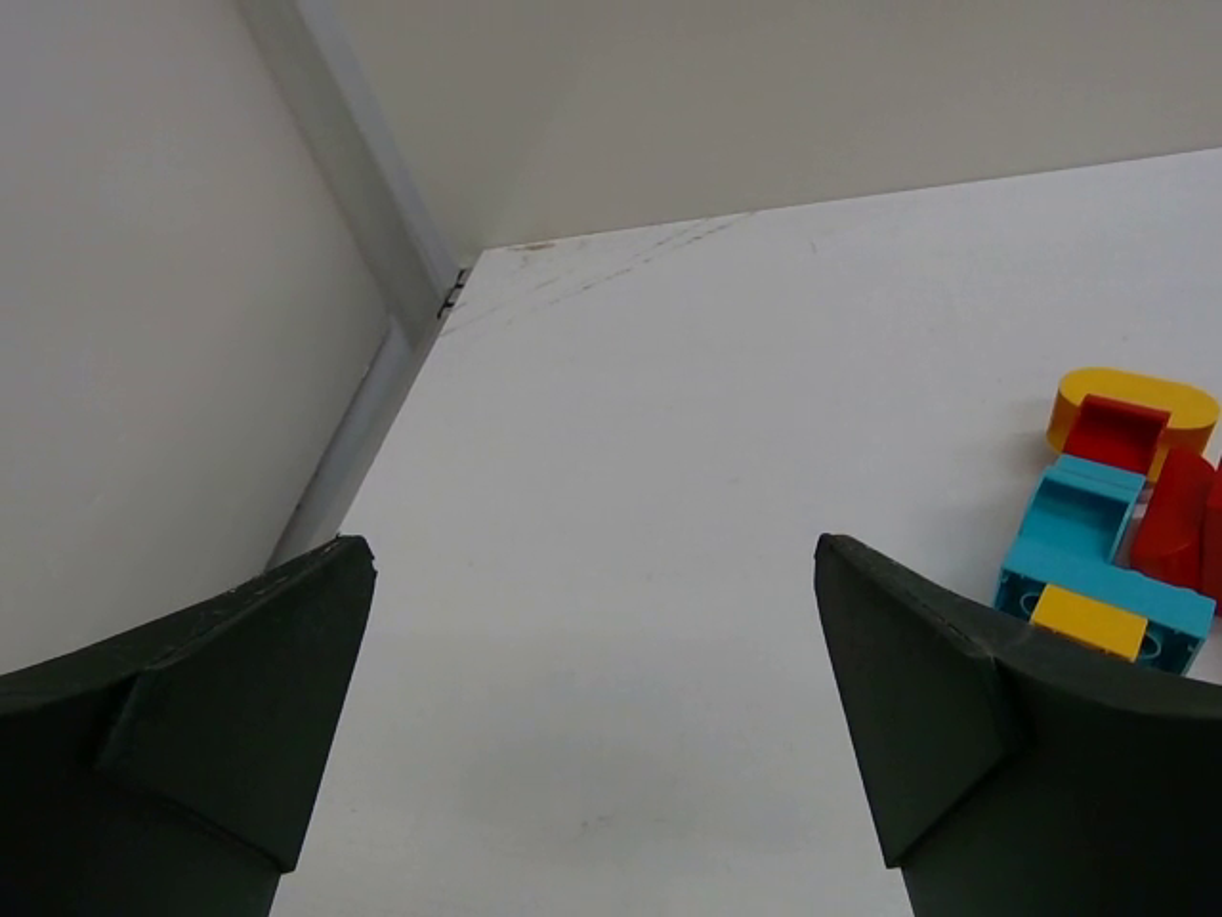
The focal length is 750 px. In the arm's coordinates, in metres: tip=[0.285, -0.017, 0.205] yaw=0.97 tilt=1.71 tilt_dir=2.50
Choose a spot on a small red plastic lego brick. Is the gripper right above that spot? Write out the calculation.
Small red plastic lego brick: pixel (1114, 430)
Spot straight below the gripper: (723, 885)
Error right in the image ≈ 0.189 m
Error up in the image ≈ 0.140 m
Image right, in the arm's axes = (cos(yaw), sin(yaw)) = (cos(0.97), sin(0.97)) = (0.565, 0.825)
Image up, in the arm's axes = (-sin(yaw), cos(yaw)) = (-0.825, 0.565)
Move = error right × image right + error up × image up = 0.189 × (0.565, 0.825) + 0.140 × (-0.825, 0.565) = (-0.009, 0.235) m
Target = tip + move = (0.285, -0.017) + (-0.009, 0.235) = (0.276, 0.218) m
Distance to move = √((-0.009)² + 0.235²) = 0.235 m
Lined up (within 0.02 m)? 0.235 ≥ 0.02, so no
